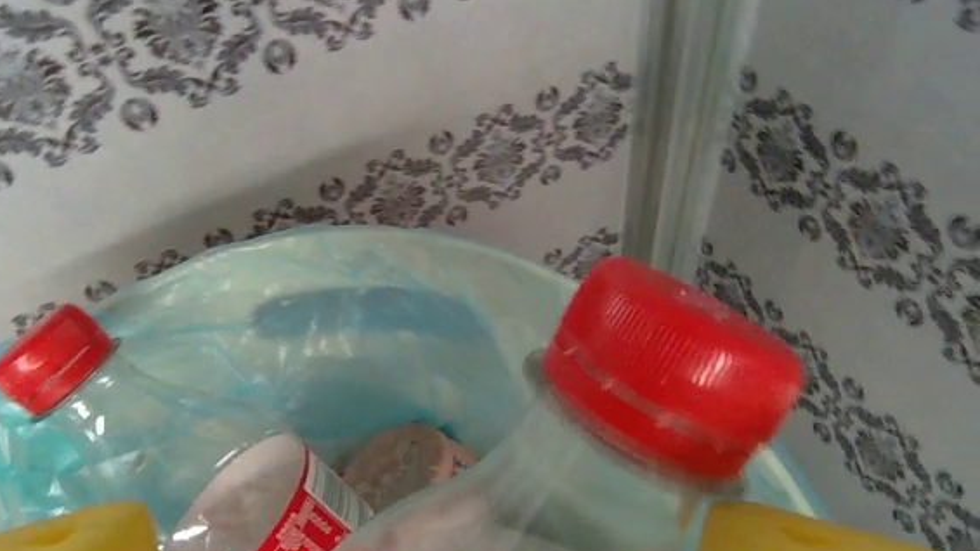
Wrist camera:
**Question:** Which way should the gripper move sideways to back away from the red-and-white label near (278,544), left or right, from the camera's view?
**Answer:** Right

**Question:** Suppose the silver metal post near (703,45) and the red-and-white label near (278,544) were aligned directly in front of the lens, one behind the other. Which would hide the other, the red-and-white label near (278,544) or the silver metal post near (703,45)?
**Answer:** The red-and-white label

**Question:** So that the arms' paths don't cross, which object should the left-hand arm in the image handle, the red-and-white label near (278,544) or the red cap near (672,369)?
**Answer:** The red-and-white label

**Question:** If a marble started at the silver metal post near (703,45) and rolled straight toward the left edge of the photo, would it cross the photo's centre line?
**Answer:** Yes

